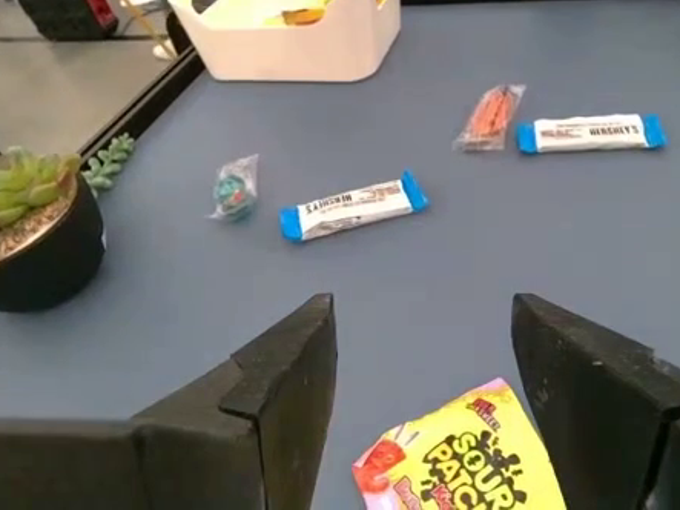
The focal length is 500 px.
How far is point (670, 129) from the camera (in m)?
0.339
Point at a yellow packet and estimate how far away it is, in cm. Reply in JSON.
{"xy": [459, 461], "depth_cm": 20.7}
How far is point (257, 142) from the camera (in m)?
0.409
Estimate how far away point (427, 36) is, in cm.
49.0
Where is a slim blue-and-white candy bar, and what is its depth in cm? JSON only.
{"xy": [343, 211], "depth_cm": 31.6}
